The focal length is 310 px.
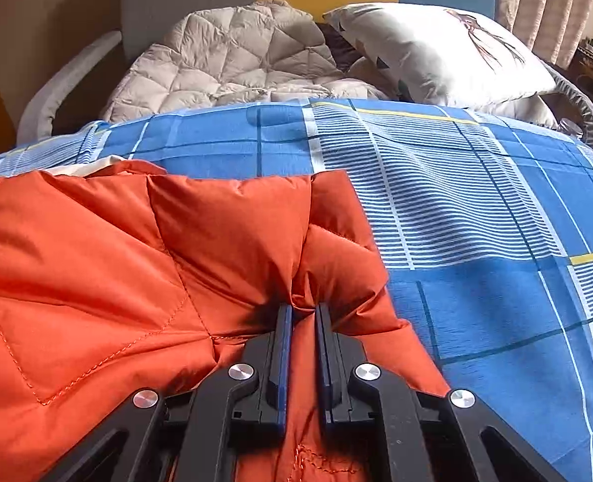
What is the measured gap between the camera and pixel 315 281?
0.118m

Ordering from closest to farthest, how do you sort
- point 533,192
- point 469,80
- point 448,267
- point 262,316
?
point 262,316 → point 448,267 → point 533,192 → point 469,80

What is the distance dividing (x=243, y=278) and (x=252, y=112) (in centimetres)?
16.2

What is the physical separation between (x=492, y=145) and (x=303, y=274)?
207 mm

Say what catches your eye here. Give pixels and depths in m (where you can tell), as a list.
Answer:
- jacket (78, 280)
- beige quilted coat (228, 54): 0.508 m
- white pillow (443, 50): 0.382 m
- sheet (502, 265): 0.145 m

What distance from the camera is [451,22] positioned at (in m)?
0.417

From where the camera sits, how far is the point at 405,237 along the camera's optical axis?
0.157 meters

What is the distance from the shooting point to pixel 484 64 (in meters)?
0.389

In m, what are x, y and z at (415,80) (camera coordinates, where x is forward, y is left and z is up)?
(0.393, -0.176, 0.239)

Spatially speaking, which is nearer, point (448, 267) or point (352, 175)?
point (448, 267)

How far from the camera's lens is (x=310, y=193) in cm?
13.4

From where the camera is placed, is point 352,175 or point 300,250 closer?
point 300,250

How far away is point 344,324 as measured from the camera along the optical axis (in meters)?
0.113

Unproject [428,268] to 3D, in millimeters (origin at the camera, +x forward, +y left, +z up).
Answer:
(145, -66, -14)

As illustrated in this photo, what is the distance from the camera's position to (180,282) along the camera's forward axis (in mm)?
118

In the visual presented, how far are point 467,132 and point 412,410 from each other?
0.237 metres

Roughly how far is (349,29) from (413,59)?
0.154m

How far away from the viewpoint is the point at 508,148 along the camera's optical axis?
211 millimetres
